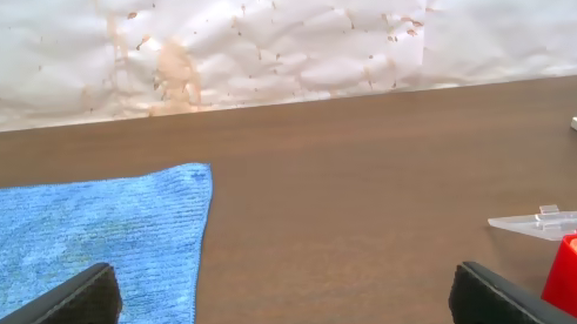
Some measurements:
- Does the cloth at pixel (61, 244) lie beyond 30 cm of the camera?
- yes
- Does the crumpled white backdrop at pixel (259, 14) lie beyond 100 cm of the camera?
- no
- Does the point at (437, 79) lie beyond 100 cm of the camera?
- no
